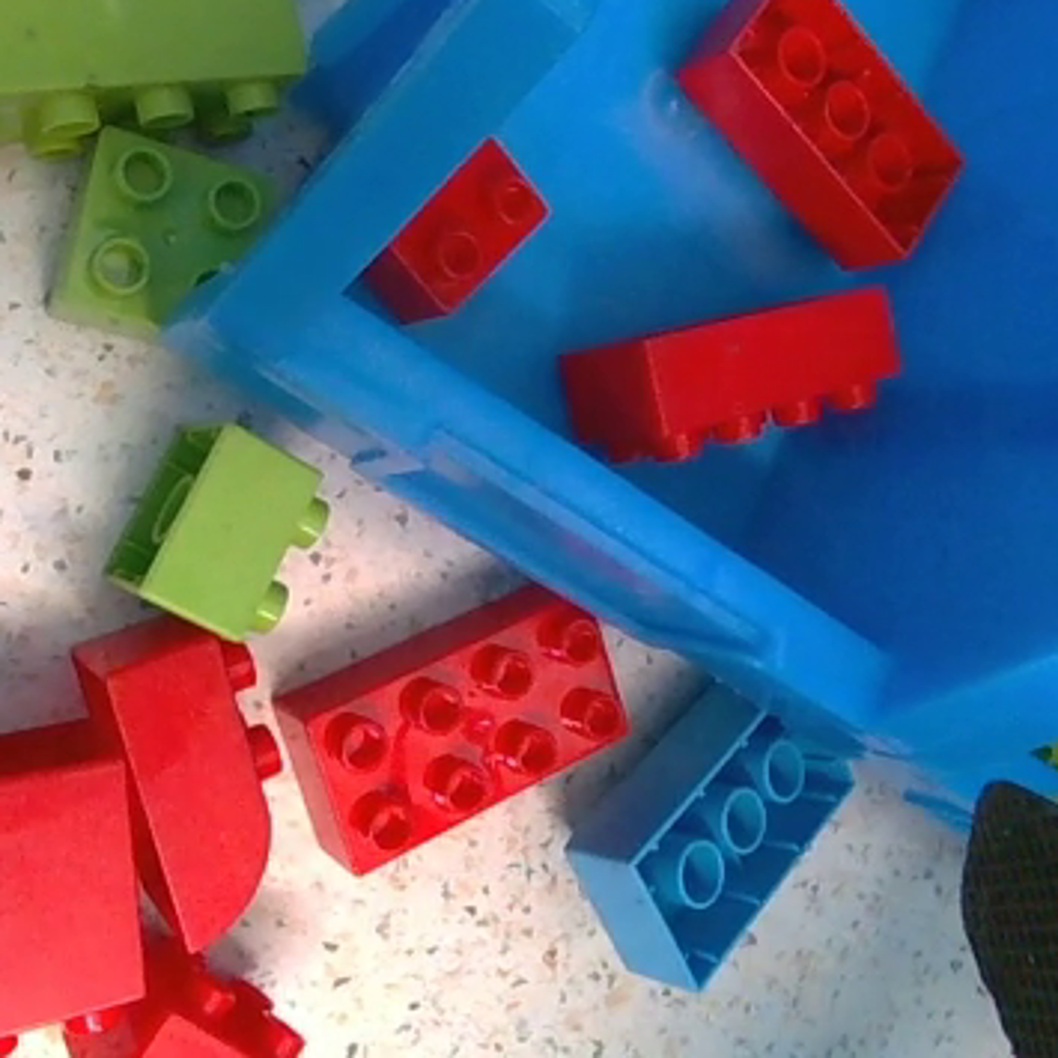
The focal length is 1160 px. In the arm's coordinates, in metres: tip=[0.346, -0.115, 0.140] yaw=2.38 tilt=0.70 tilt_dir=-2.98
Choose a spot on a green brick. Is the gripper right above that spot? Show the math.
Green brick: pixel (13, 55)
Spot straight below the gripper: (132, 680)
Error right in the image ≈ -0.021 m
Error up in the image ≈ 0.096 m
Image right, in the arm's axes = (cos(yaw), sin(yaw)) = (cos(2.38), sin(2.38)) = (-0.724, 0.690)
Image up, in the arm's axes = (-sin(yaw), cos(yaw)) = (-0.690, -0.724)
Move = error right · image right + error up · image up = -0.021 · (-0.724, 0.690) + 0.096 · (-0.690, -0.724) = (-0.051, -0.084) m
Target = tip + move = (0.346, -0.115) + (-0.051, -0.084) = (0.295, -0.199) m
Length of the move = √((-0.051)² + (-0.084)²) = 0.098 m
Lined up (within 0.02 m)? 0.098 ≥ 0.02, so no
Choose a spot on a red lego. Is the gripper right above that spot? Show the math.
Red lego: pixel (788, 75)
Spot straight below the gripper: (132, 680)
Error right in the image ≈ 0.137 m
Error up in the image ≈ 0.119 m
Image right, in the arm's axes = (cos(yaw), sin(yaw)) = (cos(2.38), sin(2.38)) = (-0.724, 0.690)
Image up, in the arm's axes = (-sin(yaw), cos(yaw)) = (-0.690, -0.724)
Move = error right · image right + error up · image up = 0.137 · (-0.724, 0.690) + 0.119 · (-0.690, -0.724) = (-0.181, 0.008) m
Target = tip + move = (0.346, -0.115) + (-0.181, 0.008) = (0.165, -0.107) m
Length of the move = √((-0.181)² + 0.008²) = 0.181 m
Lined up (within 0.02 m)? 0.181 ≥ 0.02, so no
